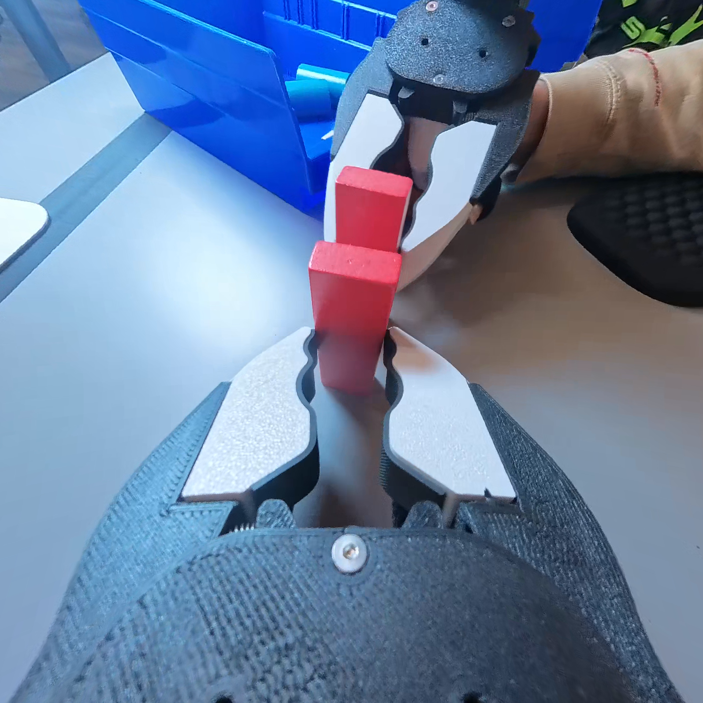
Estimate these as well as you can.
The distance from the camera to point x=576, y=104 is 21.7 cm.
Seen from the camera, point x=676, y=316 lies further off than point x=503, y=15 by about 6.0 cm.
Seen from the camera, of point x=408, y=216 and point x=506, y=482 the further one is point x=408, y=216.
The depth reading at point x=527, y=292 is 21.4 cm.
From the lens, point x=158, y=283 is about 20.6 cm away.
